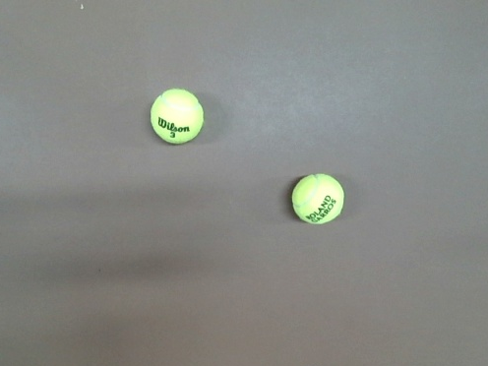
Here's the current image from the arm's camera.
The estimated width of the tennis ball at (177, 118) is 2.6 inches.
Looking through the camera, the tennis ball at (177, 118) is about 18.5 inches away.
